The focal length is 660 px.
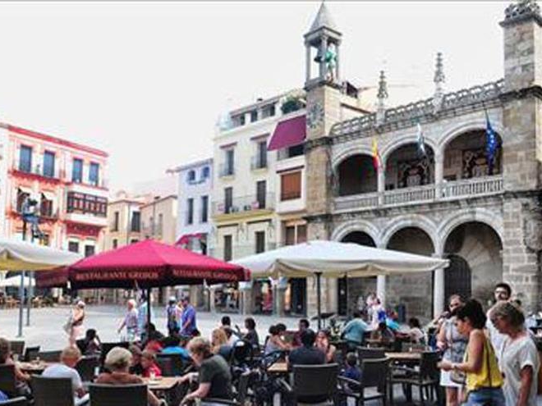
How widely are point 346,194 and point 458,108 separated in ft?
27.0

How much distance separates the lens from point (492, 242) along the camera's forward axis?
2668cm

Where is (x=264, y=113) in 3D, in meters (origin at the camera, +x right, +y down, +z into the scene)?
(-0.45, -5.69, 41.84)

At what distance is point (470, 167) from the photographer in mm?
28047

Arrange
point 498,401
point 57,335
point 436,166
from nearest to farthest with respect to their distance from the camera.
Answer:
point 498,401 → point 57,335 → point 436,166

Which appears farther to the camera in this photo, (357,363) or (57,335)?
(57,335)

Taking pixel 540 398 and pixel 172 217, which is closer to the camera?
pixel 540 398

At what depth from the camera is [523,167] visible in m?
23.9

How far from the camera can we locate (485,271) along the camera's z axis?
26.7 meters

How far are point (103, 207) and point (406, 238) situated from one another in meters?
32.7

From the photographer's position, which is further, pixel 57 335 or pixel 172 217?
pixel 172 217

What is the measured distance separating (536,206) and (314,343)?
17.5m

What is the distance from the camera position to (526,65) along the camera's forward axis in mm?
24044

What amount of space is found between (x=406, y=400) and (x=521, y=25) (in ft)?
62.6

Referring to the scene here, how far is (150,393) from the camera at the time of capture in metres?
5.87

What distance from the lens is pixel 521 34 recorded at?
80.0 ft

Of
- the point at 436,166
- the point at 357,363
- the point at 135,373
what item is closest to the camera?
the point at 135,373

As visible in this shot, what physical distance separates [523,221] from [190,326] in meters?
14.4

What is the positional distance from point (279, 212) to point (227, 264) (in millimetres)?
27031

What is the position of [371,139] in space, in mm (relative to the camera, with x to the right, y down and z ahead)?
(4588, -2923, 30141)

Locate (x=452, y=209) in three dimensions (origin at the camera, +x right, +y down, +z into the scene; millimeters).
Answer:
(7177, 259, 26120)

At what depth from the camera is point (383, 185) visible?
29726 millimetres

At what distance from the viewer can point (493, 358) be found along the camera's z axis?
16.8 feet
